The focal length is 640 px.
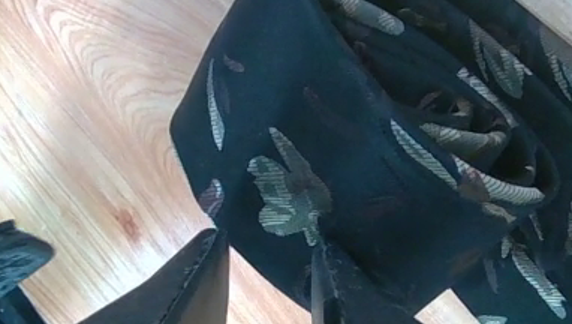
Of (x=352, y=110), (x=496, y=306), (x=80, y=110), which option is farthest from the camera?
(x=80, y=110)

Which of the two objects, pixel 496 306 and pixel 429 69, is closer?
pixel 429 69

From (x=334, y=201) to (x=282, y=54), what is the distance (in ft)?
0.106

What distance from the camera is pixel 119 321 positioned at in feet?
0.302

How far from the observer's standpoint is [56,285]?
0.341 m

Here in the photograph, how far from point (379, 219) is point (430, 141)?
20 millimetres

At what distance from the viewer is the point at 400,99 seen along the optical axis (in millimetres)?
134

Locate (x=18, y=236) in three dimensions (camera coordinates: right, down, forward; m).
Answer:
(-0.049, 0.014, 0.119)

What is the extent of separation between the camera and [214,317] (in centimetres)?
13.5

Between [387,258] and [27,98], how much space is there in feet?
0.771

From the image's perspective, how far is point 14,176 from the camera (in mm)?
340

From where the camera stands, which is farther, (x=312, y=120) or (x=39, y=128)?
(x=39, y=128)

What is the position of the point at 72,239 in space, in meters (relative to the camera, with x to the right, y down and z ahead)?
(-0.105, 0.038, 0.318)

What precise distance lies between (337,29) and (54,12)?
183 mm

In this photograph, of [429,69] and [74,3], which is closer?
[429,69]

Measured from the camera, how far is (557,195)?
14.7cm

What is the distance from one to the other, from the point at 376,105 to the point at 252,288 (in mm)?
136

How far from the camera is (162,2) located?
234 millimetres

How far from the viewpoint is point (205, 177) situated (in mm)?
150

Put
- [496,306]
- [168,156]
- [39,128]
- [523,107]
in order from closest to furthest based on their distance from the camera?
1. [523,107]
2. [496,306]
3. [168,156]
4. [39,128]

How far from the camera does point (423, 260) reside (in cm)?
13.3

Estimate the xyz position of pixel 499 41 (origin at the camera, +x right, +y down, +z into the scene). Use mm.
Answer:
(51, -29, 152)

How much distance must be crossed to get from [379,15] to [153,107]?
0.134 m
